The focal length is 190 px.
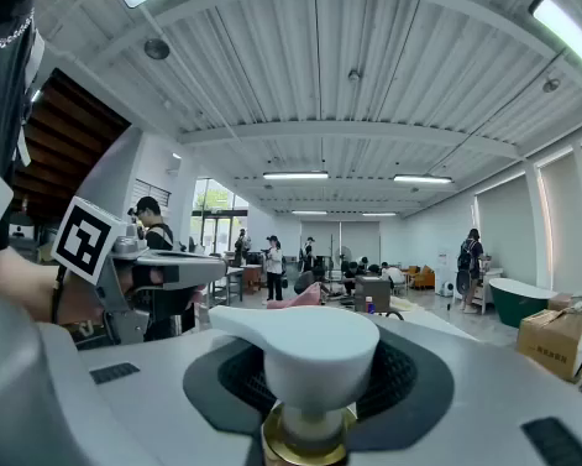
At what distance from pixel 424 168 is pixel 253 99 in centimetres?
332.3

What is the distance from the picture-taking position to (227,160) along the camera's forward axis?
3413 mm

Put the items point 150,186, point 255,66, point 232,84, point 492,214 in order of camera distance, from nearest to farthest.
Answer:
point 255,66, point 232,84, point 492,214, point 150,186

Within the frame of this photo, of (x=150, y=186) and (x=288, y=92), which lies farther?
(x=150, y=186)

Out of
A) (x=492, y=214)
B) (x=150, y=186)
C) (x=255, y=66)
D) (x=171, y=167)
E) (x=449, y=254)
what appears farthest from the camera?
(x=171, y=167)

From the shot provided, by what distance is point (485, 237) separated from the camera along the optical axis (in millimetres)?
2734

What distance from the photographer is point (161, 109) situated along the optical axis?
1940mm

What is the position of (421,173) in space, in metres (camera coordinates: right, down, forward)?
(2.740, -1.248, 3.224)

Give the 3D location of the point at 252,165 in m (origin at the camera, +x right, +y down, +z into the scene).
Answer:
(-0.780, -1.326, 3.569)

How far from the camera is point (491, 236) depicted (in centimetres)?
255.8

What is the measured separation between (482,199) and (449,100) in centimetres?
291.8

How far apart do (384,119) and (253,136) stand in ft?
5.668

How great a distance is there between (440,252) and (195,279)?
19.094 feet

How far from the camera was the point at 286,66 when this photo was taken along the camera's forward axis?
139.0 cm

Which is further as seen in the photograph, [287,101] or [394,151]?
[394,151]

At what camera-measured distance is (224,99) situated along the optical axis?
185.9 cm

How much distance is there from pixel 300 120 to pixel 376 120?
0.983 m

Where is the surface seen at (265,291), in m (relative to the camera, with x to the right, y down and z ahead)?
(-0.763, 1.665, 5.340)

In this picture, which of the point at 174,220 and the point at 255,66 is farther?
the point at 174,220

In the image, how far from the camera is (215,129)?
7.853 feet

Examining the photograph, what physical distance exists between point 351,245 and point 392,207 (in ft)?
5.124

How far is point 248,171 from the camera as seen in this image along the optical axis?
393.0 cm

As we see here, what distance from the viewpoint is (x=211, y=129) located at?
240.7 centimetres
